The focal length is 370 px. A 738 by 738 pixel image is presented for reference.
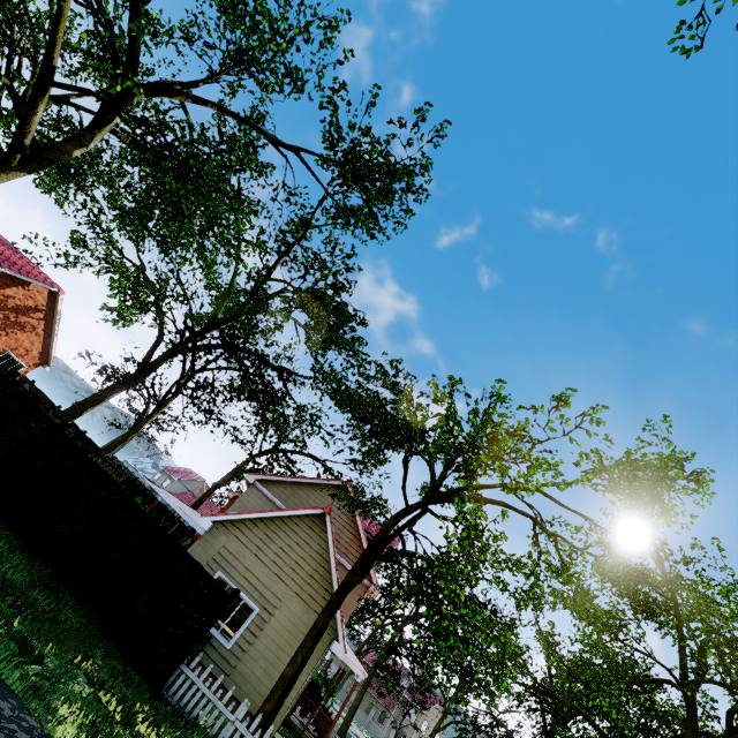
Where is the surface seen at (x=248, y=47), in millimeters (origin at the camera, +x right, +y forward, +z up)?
(-3087, 9453, 8227)

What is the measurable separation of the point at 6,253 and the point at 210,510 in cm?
4395

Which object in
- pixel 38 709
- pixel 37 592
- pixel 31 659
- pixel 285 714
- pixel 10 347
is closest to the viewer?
pixel 38 709

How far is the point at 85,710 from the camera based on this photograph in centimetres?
613

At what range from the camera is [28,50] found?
25438 mm

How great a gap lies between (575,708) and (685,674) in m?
3.10

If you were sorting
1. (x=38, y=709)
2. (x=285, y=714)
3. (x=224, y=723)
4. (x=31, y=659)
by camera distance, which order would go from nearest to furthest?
(x=38, y=709), (x=31, y=659), (x=224, y=723), (x=285, y=714)

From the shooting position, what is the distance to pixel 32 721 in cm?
522

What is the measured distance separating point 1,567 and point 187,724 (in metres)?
5.30

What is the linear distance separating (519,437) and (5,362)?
2968cm

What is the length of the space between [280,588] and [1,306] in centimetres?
2191

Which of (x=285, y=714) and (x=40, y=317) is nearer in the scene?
(x=285, y=714)

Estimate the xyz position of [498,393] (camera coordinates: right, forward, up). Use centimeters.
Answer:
(247, 704, -47)

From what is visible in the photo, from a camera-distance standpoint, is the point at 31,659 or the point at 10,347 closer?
the point at 31,659

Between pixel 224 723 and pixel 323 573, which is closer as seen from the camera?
pixel 224 723

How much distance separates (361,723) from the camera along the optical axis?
50.1m

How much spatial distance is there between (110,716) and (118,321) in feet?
60.8

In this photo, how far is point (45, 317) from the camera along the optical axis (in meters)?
23.0

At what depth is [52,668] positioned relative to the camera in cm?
646

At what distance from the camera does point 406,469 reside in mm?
13688

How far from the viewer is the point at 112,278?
750 inches

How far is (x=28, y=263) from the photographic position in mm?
22266

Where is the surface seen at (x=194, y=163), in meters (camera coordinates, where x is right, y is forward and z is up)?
(-3.31, 6.98, 3.90)
